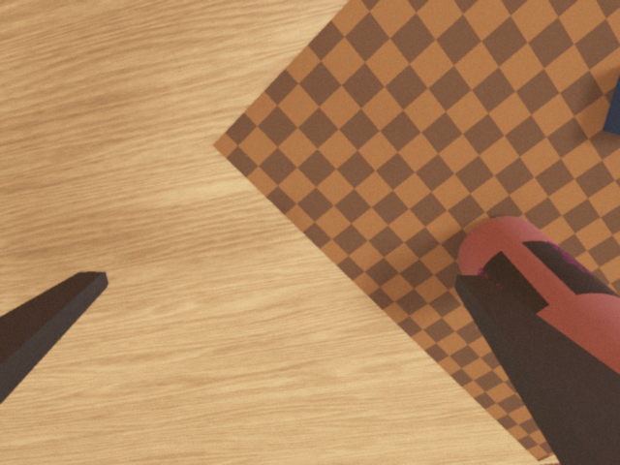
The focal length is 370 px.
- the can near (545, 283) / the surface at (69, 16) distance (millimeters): 277
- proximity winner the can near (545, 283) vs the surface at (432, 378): can near (545, 283)
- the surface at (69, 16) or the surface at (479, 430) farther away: surface at (479, 430)
